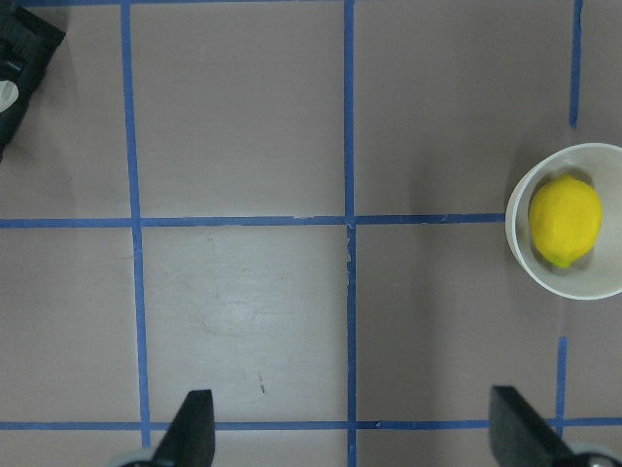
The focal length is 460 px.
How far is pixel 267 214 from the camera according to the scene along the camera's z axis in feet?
1.655

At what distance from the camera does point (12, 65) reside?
18.05 inches

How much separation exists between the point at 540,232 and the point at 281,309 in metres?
0.292

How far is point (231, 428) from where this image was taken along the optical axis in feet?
1.763

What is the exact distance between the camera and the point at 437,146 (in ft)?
1.608

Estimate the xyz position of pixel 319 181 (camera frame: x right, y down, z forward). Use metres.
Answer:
(0.000, -0.055, 0.498)

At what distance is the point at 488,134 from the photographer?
19.20 inches

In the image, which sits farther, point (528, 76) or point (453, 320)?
point (453, 320)

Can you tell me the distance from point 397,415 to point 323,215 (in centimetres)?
25.3

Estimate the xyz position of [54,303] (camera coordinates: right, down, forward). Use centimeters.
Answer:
(-30.5, 8.2, 52.3)

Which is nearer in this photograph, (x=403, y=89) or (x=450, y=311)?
(x=403, y=89)

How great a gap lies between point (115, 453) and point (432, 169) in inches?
19.69

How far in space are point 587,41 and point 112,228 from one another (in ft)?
1.791

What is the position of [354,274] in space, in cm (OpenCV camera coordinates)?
(4.0, 4.8, 51.2)

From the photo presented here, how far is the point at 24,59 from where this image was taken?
462 mm

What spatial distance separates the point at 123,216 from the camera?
1.667 feet

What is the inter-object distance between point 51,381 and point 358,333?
0.367m

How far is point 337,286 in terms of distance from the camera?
51.4 cm

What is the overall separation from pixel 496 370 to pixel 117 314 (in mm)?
442

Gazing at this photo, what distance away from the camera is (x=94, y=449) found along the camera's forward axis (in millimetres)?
544

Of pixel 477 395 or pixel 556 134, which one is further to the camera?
pixel 477 395
